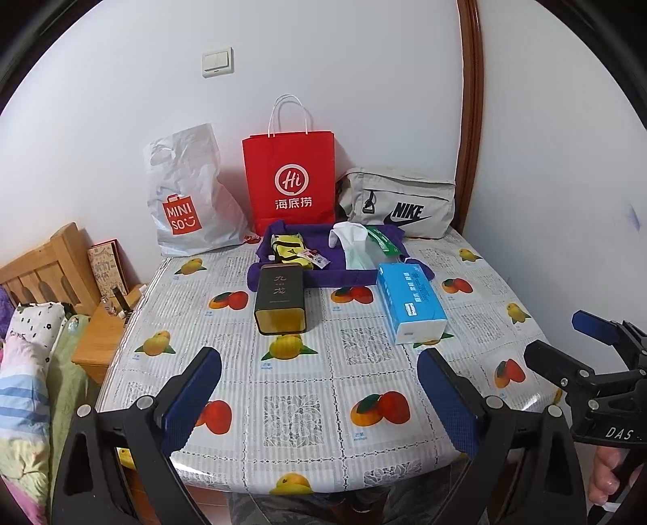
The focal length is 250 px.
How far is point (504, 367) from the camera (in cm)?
32.8
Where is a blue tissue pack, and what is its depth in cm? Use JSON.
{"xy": [411, 301], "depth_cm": 38.9}
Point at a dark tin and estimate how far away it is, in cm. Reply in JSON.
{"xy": [279, 299], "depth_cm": 39.0}
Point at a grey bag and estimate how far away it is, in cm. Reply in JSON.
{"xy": [398, 201], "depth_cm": 62.5}
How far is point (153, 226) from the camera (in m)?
0.70
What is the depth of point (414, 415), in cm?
29.0
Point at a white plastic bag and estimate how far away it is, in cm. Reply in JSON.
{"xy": [189, 194], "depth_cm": 48.0}
